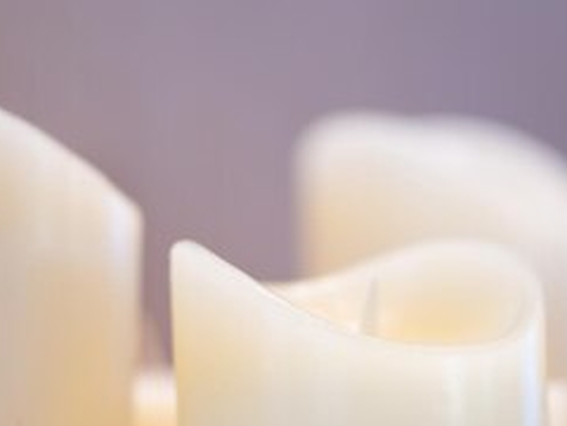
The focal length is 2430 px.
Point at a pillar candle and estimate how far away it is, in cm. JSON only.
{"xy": [537, 226], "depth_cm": 62.7}
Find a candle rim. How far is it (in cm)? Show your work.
Location: (379, 263)
Endpoints: (176, 278), (539, 306)
Span in pixels = √((539 − 176)² + (306 − 278)²) = 364 px
Actual span ≈ 7.3 cm
Depth = focal length × actual span ÷ span in pixels = 2430 × 7.3 ÷ 364 = 48.7 cm
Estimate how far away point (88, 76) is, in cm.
60.0
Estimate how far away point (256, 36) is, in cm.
69.0
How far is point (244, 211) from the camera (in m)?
0.686
